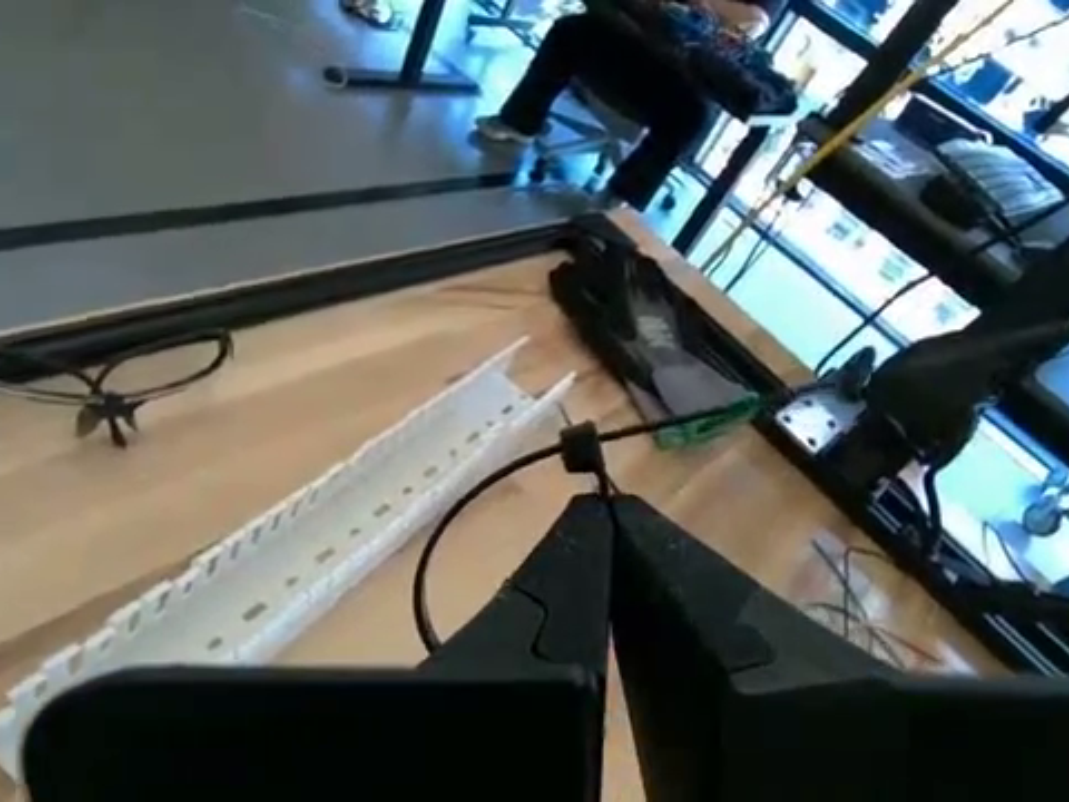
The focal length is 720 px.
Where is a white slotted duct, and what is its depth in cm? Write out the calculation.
Position in the image: (283, 546)
Opposite edges: (252, 520), (319, 618)
Apparent size = sqrt((319 - 252)^2 + (618 - 520)^2) = 119 px
Actual size ≈ 6.5 cm
Depth = focal length * actual size / apparent size = 720 * 6.5 / 119 = 39.3 cm
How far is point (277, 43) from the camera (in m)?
2.876
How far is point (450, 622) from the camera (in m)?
0.439
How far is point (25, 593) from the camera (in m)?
0.353
